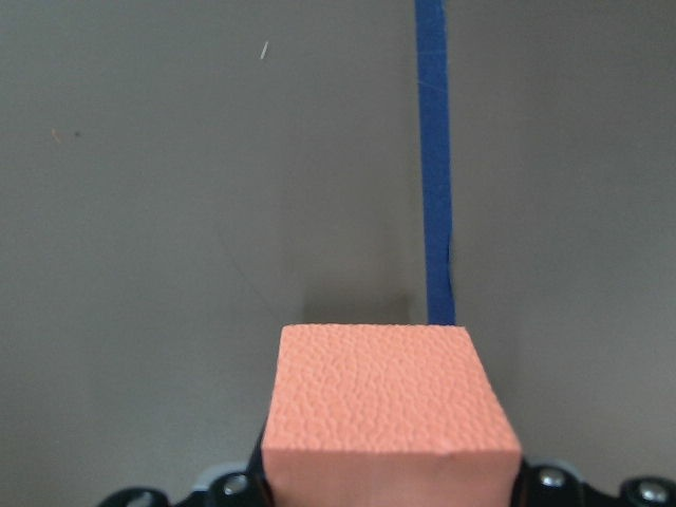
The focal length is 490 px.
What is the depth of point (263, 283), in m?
0.175
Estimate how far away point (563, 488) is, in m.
0.105
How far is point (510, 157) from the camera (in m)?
0.167
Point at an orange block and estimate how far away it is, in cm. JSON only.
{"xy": [388, 417], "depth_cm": 11.5}
